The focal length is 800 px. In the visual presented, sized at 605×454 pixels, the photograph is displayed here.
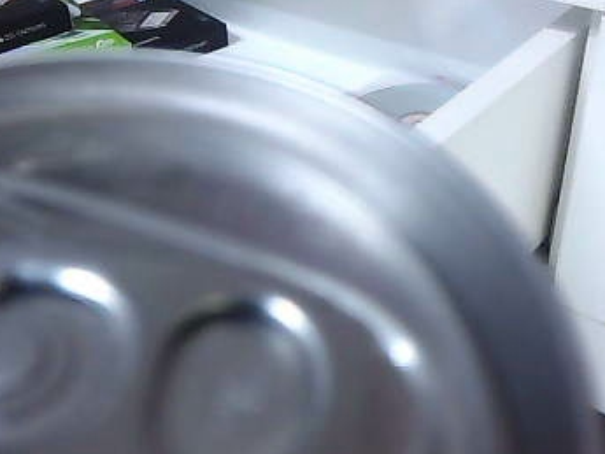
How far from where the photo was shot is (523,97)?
417 mm

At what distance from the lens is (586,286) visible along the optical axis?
49.6cm

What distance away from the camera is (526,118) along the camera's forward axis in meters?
0.43

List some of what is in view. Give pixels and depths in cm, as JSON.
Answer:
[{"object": "drawer", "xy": [502, 116], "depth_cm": 40.2}]

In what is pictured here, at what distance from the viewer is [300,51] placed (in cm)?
62.5

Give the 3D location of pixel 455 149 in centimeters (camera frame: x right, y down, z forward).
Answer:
(7.1, -3.6, 37.6)

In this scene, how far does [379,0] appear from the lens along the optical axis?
1.802 ft

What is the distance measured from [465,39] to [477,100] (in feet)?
0.47

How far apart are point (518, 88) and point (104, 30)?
1.167 ft

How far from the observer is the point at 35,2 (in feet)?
2.03

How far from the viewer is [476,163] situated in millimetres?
398

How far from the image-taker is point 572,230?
0.48 metres

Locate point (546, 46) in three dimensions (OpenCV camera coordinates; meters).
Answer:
(0.129, -0.096, 0.427)
